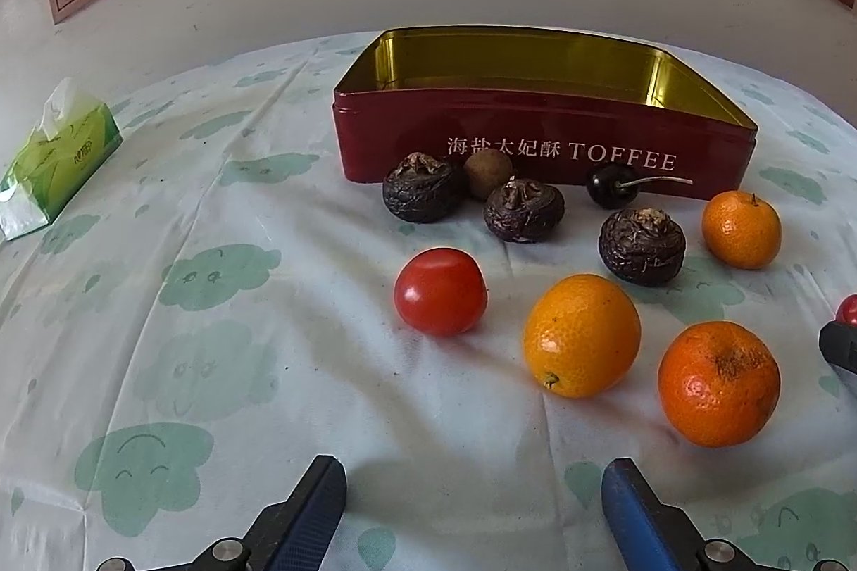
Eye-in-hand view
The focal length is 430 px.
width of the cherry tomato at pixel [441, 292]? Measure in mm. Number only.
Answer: 31
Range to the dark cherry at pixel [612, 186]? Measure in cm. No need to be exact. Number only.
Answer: 19
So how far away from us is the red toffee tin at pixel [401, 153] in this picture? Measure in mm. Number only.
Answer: 198
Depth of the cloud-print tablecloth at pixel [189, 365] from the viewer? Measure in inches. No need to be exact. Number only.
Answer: 6
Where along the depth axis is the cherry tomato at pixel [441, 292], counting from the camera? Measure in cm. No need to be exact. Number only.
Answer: 14
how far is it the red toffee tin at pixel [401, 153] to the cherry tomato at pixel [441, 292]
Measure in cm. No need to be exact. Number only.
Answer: 10
